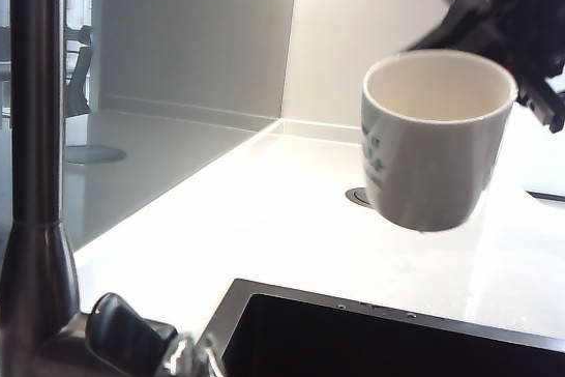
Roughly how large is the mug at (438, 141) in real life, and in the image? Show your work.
Physical size ≈ 12.4 cm
Edge pixels: (438, 50), (438, 230)
Size in the image = 230 − 50 = 180 px
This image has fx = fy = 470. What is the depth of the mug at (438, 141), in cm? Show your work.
Depth = focal length × physical size ÷ size in the image = 470 × 12.4 ÷ 180 = 32.4 cm
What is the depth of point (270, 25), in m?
1.104
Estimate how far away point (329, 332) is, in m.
0.460
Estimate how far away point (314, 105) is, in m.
1.359
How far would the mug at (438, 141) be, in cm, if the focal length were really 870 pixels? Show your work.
Depth = focal length × physical size ÷ size in the image = 870 × 12.4 ÷ 180 = 59.9 cm
